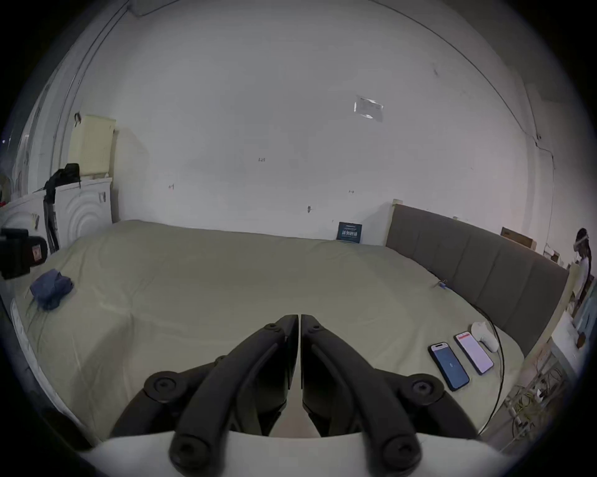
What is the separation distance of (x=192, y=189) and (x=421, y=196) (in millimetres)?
1710

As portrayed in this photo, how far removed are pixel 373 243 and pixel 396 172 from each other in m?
0.559

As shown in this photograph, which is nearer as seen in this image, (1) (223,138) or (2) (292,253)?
(2) (292,253)

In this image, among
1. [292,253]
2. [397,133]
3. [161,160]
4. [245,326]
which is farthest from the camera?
[397,133]

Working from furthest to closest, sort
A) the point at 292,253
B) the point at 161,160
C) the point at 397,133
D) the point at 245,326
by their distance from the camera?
the point at 397,133, the point at 161,160, the point at 292,253, the point at 245,326

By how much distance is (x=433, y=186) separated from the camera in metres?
1.164

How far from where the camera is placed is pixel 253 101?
87.9 centimetres

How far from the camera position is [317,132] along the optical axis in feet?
3.241

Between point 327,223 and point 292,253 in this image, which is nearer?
point 292,253

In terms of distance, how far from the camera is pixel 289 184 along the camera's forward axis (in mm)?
1075

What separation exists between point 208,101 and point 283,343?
1.362m

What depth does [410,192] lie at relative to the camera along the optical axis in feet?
3.814

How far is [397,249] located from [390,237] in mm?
121

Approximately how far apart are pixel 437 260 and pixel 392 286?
0.995 ft

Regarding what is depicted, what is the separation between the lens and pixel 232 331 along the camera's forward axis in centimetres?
33.9

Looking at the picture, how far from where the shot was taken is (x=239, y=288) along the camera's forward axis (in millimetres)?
495

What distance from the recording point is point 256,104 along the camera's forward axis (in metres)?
0.889

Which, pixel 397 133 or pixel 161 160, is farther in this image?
pixel 397 133

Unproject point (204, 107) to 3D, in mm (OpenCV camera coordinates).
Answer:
(-625, -868, 846)

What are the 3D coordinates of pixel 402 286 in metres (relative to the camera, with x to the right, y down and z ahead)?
(0.396, 0.182, 0.586)

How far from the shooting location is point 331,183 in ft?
3.603

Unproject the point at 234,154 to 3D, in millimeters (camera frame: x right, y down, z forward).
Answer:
(-400, -526, 979)

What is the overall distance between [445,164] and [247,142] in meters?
1.621
